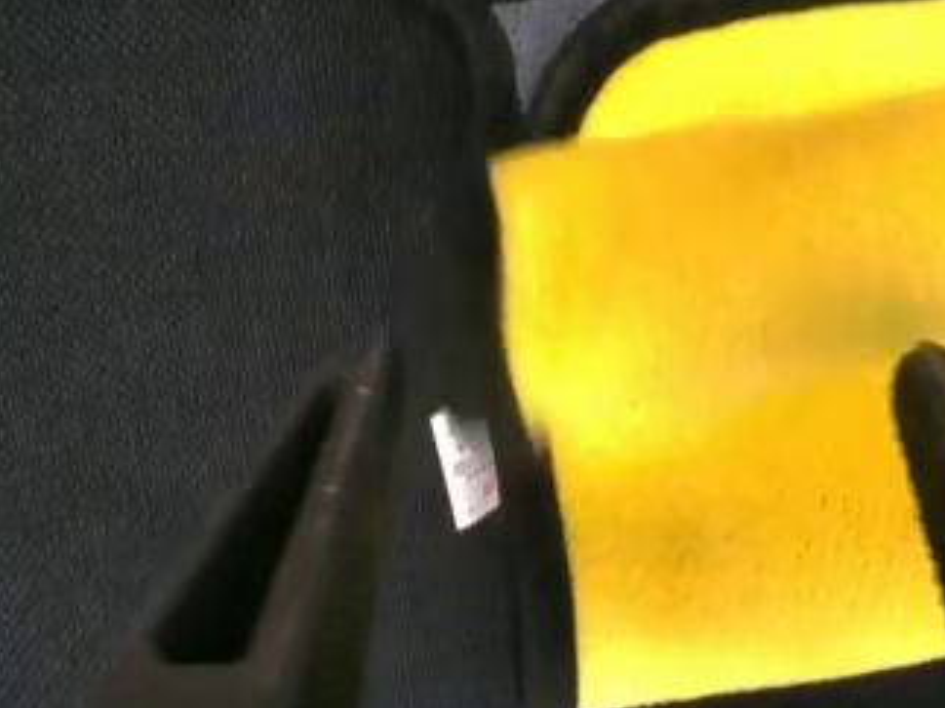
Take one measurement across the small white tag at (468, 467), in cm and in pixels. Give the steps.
Real size: about 2.1 cm
Opposite edges: (456, 416), (481, 519)
Apparent size = sqrt((481 - 456)^2 + (519 - 416)^2) = 106 px
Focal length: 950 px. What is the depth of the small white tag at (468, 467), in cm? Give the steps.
Distance from the camera = focal length * real size / apparent size = 950 * 2.1 / 106 = 18.8 cm
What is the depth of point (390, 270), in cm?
17.6
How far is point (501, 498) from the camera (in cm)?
18.7
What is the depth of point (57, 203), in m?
0.17
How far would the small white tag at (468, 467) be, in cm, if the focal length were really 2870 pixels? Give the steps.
Distance from the camera = focal length * real size / apparent size = 2870 * 2.1 / 106 = 56.9 cm
